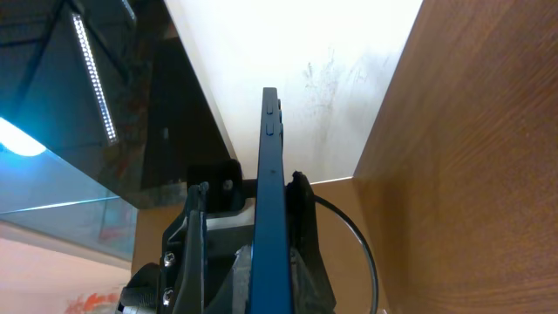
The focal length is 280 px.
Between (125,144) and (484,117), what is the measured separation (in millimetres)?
674

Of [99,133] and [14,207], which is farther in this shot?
[14,207]

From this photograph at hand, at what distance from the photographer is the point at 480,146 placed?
35.2 cm

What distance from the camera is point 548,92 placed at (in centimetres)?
25.9

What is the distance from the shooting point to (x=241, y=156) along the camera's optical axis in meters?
0.75

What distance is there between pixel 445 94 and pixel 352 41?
174 millimetres

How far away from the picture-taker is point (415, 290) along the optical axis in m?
0.59

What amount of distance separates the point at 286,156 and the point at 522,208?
0.55m

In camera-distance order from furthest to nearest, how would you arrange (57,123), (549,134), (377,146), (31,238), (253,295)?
(31,238), (377,146), (57,123), (549,134), (253,295)

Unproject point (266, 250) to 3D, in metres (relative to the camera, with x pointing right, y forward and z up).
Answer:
(-0.003, 0.079, -0.027)

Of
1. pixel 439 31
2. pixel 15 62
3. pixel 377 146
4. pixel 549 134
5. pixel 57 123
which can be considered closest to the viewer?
pixel 549 134

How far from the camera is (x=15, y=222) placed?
0.98 meters

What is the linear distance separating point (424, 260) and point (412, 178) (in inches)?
6.17

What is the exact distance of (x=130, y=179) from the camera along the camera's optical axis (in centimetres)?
78.5

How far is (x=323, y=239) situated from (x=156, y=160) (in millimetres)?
532

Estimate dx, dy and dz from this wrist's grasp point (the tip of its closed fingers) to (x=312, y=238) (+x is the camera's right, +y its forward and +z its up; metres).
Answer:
(0.016, 0.033, -0.002)

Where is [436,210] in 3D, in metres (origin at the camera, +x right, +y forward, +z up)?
(0.270, 0.474, -0.092)

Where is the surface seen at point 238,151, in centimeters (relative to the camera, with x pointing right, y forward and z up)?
(-9.9, 73.6, 1.2)

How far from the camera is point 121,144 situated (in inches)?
25.50

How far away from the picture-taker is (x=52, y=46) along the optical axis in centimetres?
41.9

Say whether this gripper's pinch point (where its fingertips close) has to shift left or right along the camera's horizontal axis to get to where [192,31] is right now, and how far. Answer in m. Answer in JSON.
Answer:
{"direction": "left", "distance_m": 0.128}

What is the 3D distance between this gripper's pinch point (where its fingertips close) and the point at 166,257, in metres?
0.09

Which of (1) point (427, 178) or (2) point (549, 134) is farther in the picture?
(1) point (427, 178)

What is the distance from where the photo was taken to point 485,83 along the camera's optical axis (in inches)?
13.04

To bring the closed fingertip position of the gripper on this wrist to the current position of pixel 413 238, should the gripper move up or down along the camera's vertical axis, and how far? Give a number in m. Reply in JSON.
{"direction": "down", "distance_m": 0.132}

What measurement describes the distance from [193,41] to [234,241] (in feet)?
1.19

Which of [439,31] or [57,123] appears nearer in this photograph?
[439,31]
